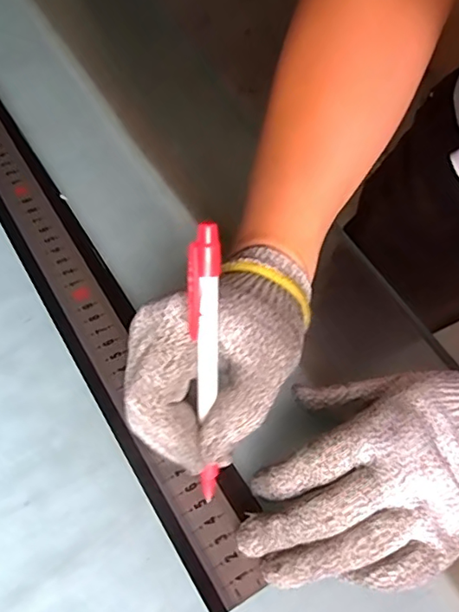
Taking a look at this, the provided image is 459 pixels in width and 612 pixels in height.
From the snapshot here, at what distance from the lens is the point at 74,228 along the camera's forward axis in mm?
369

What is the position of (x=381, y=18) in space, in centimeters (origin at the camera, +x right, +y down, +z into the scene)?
(8.3, -15.7, 31.7)

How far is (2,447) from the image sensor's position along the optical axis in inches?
11.51

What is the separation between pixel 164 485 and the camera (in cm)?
28.1

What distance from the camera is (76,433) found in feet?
0.991

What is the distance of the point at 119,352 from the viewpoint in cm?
31.9

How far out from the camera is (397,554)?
248mm

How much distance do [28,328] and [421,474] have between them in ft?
0.781

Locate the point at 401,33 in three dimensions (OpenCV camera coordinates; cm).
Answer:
(9.6, -15.2, 32.3)

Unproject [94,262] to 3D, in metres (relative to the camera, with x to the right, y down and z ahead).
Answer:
(-0.089, -0.027, 0.355)

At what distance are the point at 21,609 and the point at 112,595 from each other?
4.4 cm

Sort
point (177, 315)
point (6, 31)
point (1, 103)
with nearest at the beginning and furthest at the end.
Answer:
1. point (177, 315)
2. point (1, 103)
3. point (6, 31)

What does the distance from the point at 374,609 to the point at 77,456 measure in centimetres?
17.5

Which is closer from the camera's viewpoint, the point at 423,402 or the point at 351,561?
the point at 351,561

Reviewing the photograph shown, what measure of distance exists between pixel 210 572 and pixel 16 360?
0.167 m

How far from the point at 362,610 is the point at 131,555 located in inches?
4.76

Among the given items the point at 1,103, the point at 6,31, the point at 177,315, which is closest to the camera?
the point at 177,315

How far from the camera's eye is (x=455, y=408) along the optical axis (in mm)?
277

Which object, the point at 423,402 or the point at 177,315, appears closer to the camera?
the point at 177,315

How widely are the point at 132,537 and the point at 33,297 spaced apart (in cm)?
16.3

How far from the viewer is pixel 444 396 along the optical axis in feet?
0.921

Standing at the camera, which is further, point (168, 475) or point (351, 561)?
point (168, 475)

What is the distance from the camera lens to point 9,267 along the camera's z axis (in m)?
0.358
